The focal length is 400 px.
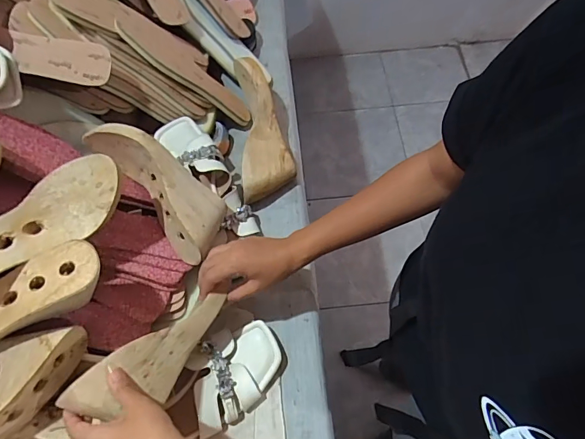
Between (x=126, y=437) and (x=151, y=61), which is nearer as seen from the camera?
(x=126, y=437)

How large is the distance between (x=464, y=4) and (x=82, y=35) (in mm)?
1468

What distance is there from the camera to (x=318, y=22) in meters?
1.524

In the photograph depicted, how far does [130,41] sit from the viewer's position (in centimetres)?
56.4

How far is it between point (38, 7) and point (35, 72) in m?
0.095

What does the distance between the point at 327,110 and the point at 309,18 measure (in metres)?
0.354

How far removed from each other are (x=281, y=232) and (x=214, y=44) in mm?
357

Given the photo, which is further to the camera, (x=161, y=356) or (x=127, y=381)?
(x=161, y=356)

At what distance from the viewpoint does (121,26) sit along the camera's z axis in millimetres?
559

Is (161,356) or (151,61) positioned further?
(151,61)

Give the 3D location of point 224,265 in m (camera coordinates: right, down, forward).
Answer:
(-0.078, 0.053, 0.462)

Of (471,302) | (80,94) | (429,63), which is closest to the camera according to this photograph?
(471,302)

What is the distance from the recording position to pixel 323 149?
162.7 centimetres

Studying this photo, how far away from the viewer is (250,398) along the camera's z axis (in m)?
0.502

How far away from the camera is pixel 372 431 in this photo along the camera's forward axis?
1.188m

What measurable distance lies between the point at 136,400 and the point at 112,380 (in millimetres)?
40

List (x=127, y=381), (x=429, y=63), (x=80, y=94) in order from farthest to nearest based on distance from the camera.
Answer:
(x=429, y=63)
(x=80, y=94)
(x=127, y=381)

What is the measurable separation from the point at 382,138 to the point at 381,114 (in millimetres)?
105

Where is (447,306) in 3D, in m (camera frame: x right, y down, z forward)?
(0.117, 0.066, 0.300)

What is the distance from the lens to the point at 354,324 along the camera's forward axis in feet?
4.178

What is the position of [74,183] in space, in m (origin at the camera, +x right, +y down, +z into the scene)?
(-0.249, -0.042, 0.467)

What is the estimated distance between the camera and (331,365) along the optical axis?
4.163ft

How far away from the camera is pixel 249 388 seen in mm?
503
